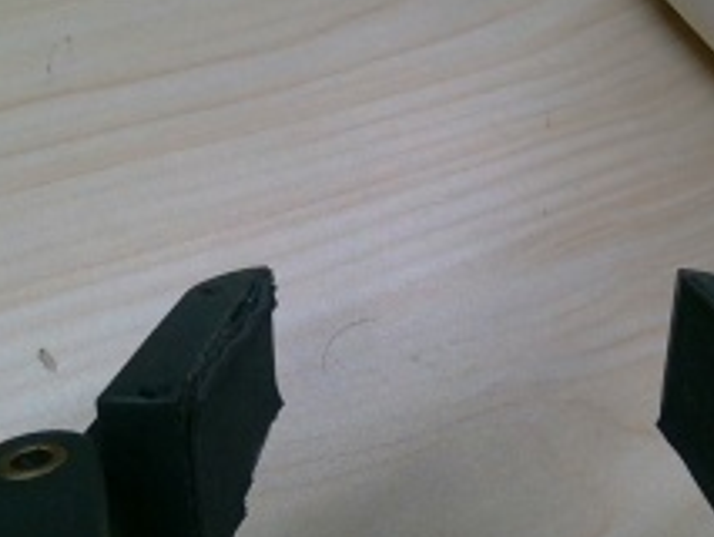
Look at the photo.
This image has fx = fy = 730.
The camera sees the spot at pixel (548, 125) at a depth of 17.5cm.
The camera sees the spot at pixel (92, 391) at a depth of 13.7cm.
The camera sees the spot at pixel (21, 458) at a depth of 7.0cm.
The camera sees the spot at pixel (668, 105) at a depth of 17.9cm.
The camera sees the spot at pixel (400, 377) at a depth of 13.9cm.
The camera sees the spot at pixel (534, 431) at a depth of 13.4cm.
